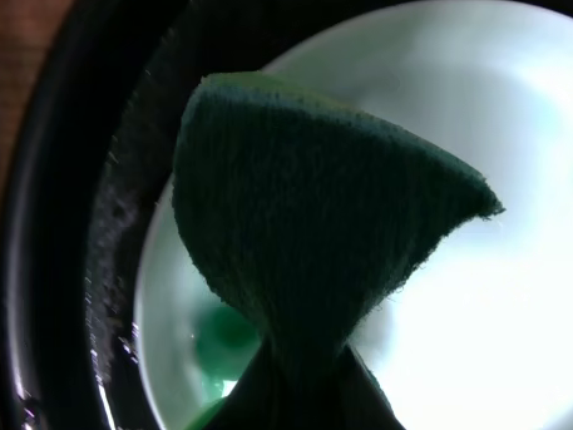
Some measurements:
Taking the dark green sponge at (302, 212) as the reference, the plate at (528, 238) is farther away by 6.7 centimeters.
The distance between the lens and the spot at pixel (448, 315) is 14.6 centimeters.
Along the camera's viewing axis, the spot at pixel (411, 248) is 7.5 centimeters out.
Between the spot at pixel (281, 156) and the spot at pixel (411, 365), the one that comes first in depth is the spot at pixel (281, 156).
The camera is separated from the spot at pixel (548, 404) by 15.7 centimeters.
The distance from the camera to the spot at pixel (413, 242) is 7.4 centimeters.
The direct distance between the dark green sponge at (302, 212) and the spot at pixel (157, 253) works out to 7.3 centimeters.
